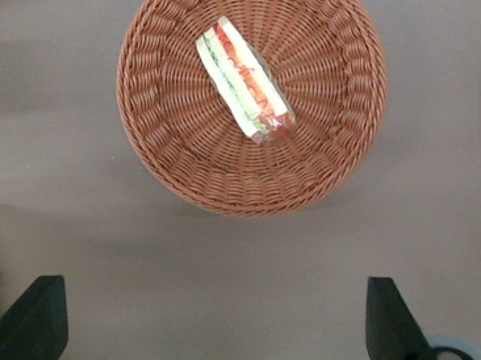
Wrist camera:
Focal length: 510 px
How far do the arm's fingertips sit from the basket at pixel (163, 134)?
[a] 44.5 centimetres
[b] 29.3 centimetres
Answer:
a
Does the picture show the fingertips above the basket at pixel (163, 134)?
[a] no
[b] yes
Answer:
a
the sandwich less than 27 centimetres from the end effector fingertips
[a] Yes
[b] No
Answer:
b
